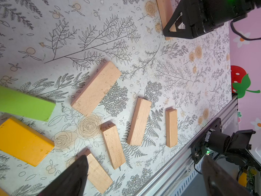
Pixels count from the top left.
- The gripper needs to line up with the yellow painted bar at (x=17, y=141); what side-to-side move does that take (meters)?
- Left 0.152 m.
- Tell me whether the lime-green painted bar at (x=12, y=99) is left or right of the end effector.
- Left.
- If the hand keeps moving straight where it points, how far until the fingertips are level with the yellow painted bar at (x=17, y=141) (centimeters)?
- 4.3 cm.
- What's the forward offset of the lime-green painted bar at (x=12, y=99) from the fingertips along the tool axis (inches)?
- 2.4 in.
